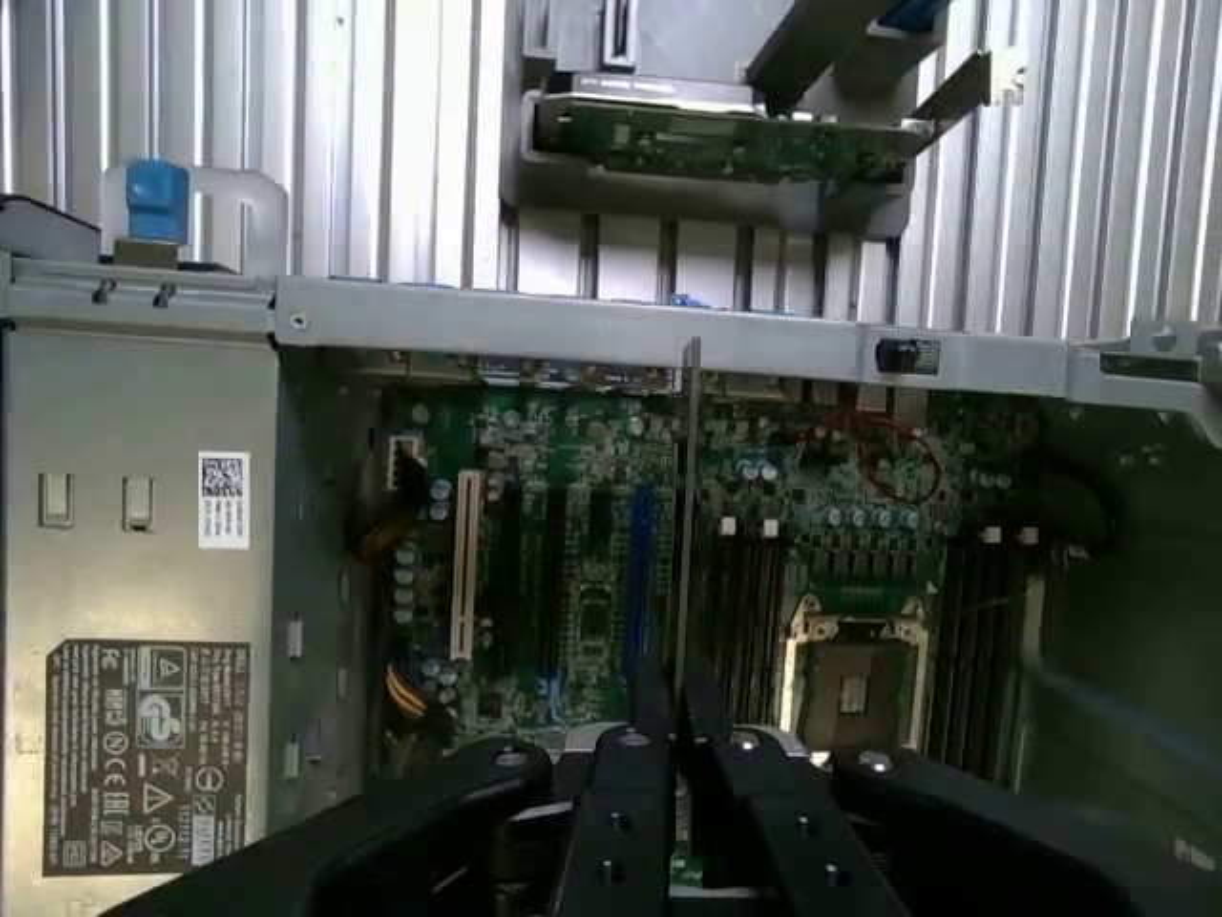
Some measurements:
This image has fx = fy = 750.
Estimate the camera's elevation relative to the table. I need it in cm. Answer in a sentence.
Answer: The lens's height over the table is 37.1 centimeters.
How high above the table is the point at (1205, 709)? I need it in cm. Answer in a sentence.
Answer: Measured up from the table, the point at (1205, 709) is at 12.1 centimeters.
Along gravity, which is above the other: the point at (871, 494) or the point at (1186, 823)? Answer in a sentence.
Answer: Of the point at (871, 494) and the point at (1186, 823), the point at (1186, 823) is higher.
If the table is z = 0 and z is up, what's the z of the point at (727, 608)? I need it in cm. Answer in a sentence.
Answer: The point at (727, 608) is 1.6 centimeters above the table.
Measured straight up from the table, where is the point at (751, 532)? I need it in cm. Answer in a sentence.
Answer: The point at (751, 532) is 1.8 centimeters above the table.
